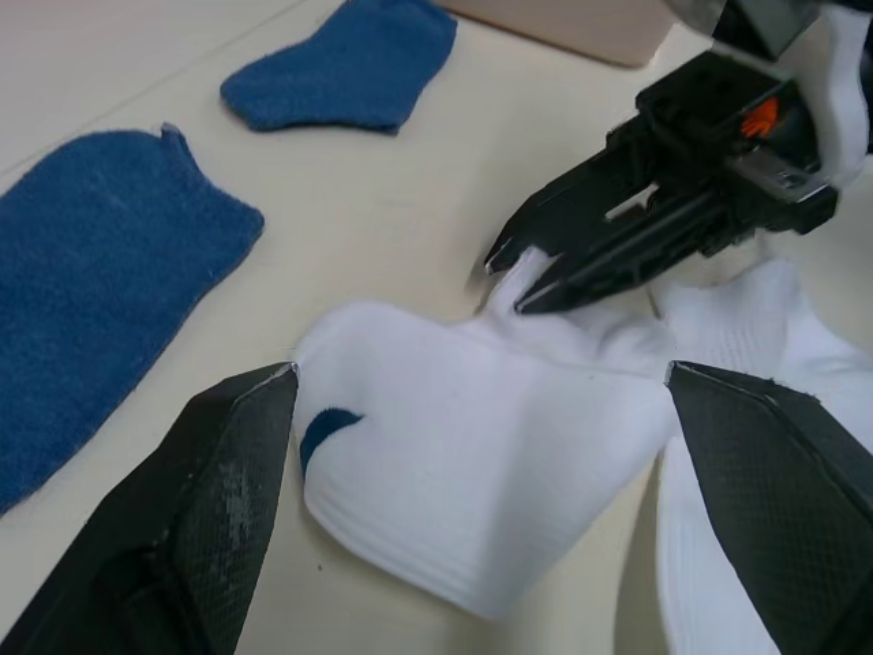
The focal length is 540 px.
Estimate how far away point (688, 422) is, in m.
0.094
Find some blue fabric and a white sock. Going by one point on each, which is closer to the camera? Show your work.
Blue fabric: at (359, 74), depth ≈ 29.3 cm
White sock: at (478, 440), depth ≈ 16.7 cm
Compare the depths: 16.7 < 29.3
Closer: white sock
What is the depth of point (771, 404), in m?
0.073
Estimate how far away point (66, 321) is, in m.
0.168
